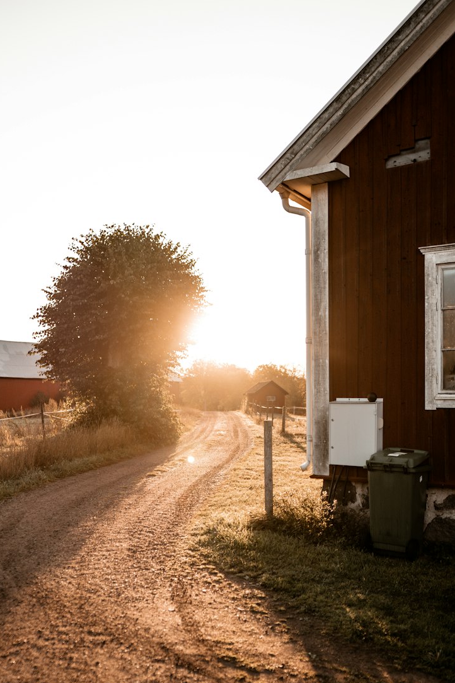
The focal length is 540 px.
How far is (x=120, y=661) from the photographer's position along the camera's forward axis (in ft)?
12.1

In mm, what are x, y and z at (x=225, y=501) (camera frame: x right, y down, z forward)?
(-28, 2729, 8947)

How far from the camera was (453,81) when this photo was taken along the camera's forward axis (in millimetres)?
7288

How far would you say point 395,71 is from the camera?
7536 mm

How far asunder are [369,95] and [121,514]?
701cm

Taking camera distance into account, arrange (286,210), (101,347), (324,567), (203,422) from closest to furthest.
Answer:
(324,567)
(286,210)
(101,347)
(203,422)

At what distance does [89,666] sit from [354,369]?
5.17m

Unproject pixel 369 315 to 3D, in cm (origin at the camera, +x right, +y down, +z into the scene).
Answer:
(193, -33, 751)

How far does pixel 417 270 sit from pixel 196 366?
71818 millimetres

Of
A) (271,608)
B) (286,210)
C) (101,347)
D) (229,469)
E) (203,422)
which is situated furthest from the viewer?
(203,422)

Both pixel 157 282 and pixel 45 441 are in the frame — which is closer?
pixel 45 441

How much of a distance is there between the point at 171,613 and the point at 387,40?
7290mm

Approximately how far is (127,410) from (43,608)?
14.6m

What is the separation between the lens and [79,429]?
1665 cm

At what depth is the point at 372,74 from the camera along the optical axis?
7.47 m

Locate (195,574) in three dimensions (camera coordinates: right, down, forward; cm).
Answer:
(-34, 250, 557)

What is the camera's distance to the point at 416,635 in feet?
13.6

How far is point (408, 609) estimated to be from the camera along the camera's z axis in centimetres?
465

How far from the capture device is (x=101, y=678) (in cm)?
345

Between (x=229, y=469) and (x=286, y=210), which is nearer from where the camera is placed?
(x=286, y=210)

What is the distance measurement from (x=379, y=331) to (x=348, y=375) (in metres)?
0.73

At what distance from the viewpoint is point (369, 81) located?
7495mm

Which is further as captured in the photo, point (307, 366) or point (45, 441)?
point (45, 441)
